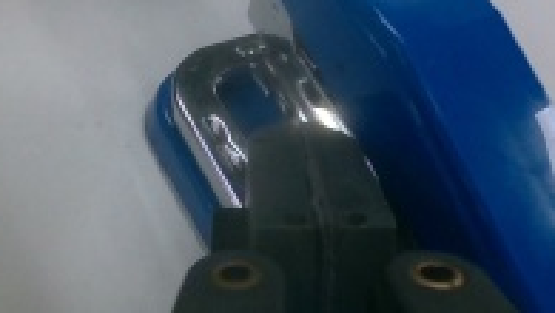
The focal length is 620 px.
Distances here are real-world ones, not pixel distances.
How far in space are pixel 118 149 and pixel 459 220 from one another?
0.077 metres

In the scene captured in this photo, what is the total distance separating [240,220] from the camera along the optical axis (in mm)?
81

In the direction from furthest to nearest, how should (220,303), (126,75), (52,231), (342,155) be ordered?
1. (126,75)
2. (52,231)
3. (342,155)
4. (220,303)

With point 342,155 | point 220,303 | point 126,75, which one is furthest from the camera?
point 126,75

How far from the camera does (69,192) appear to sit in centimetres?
12.6

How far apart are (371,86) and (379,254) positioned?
0.030 m

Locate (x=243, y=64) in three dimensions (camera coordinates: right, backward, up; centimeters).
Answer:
(-0.8, -13.4, 2.0)

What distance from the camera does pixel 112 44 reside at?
0.153m

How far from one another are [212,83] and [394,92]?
5.0 centimetres

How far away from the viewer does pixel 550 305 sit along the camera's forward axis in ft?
0.272

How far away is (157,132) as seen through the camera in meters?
0.132

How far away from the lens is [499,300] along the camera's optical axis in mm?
65

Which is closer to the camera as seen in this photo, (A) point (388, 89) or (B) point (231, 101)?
(A) point (388, 89)

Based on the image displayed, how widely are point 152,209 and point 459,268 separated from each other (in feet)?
0.244

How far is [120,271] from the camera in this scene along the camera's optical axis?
11.9cm

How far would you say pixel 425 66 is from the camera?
0.296 feet

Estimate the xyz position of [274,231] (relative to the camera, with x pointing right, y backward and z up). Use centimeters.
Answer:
(0.0, -7.4, -0.9)

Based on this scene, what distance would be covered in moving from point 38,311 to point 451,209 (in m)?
0.074

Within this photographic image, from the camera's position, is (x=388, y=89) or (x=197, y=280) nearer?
(x=197, y=280)

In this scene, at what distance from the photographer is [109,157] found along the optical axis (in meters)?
0.133

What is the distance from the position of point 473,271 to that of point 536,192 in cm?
2.5

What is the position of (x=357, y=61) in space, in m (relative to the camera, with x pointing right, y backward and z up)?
(0.012, -0.096, 0.015)

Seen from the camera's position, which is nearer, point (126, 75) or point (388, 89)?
point (388, 89)
